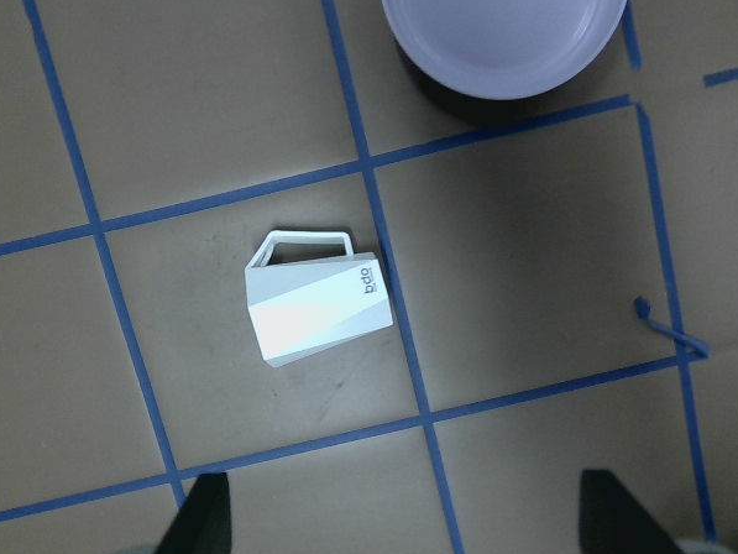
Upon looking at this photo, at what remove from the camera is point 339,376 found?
0.52 meters

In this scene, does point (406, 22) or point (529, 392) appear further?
point (529, 392)

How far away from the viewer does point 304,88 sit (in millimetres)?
475

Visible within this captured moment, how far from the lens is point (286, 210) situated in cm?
49.2

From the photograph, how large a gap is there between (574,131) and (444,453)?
1.014 feet

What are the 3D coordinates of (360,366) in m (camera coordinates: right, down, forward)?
(-0.008, 0.081, 0.516)

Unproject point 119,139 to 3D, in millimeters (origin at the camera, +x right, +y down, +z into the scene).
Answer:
(-210, -116, 478)

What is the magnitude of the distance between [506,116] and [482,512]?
1.190 feet

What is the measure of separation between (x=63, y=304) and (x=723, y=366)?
23.46 inches

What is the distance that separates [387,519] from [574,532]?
179mm

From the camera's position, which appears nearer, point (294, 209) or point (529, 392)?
point (294, 209)

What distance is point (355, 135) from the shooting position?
1.584ft

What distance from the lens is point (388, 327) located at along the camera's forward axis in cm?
51.1

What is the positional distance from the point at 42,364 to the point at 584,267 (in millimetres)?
488

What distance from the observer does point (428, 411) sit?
20.66 inches

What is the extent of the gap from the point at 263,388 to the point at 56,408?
0.617ft

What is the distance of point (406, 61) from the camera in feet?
1.55

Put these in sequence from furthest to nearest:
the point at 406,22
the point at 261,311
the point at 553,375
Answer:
1. the point at 553,375
2. the point at 406,22
3. the point at 261,311

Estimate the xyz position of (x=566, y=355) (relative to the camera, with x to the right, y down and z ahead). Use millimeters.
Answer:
(179, 71, 520)

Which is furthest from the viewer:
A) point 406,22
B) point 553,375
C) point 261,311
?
point 553,375

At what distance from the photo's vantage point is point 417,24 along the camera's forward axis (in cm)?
46.1

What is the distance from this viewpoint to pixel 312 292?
1.431ft

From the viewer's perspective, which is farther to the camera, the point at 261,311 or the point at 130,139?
the point at 130,139
